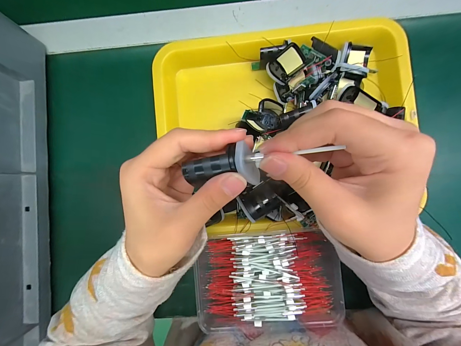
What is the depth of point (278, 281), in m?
0.248
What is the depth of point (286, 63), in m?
0.275
